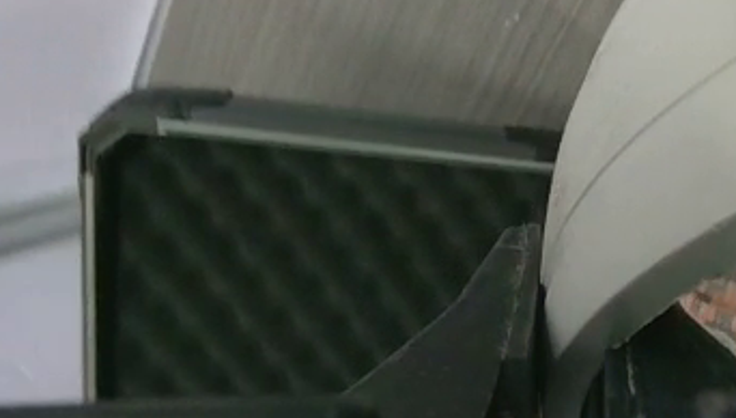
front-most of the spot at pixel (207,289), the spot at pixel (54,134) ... the spot at pixel (207,289)
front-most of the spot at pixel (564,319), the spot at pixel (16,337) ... the spot at pixel (564,319)
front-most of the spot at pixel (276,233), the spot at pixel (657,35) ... the spot at pixel (657,35)
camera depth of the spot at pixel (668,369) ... 8 centimetres
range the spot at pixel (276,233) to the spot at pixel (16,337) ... 33 centimetres
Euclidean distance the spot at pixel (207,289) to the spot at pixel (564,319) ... 34 centimetres
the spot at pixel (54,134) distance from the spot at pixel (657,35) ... 66 centimetres
